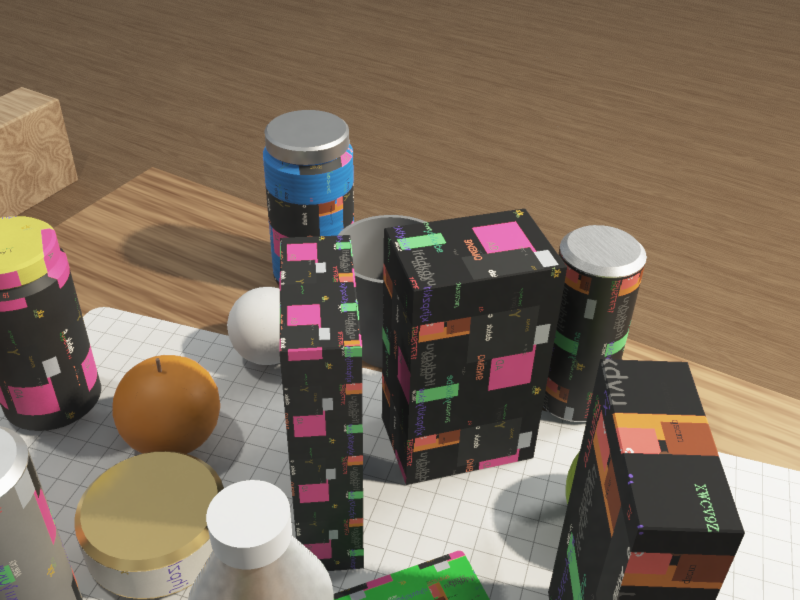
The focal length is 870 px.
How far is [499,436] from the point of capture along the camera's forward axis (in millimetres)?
555

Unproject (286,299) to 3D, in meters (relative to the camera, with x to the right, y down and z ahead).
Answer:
(-0.056, 0.000, 0.427)

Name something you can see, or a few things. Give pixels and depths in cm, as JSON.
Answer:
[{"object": "can", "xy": [147, 524], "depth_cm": 49.1}]

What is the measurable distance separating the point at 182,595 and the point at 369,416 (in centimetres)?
17.4

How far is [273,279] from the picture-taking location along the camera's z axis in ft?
2.381

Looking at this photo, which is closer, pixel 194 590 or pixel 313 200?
pixel 194 590

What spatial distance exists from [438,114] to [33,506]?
2046 millimetres

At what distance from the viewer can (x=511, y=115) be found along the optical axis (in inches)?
92.60

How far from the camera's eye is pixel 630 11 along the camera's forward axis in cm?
296.9

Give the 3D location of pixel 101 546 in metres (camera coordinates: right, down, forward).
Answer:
(-0.164, 0.135, 0.479)

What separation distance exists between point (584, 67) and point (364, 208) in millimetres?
1012

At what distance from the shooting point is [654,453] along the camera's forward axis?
344 mm

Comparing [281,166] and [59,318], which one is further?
[281,166]

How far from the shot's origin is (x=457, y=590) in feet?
1.643

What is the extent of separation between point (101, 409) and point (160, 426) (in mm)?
94

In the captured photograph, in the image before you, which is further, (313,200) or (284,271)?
(313,200)

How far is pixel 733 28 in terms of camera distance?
2869 mm

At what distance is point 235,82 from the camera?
8.118 feet
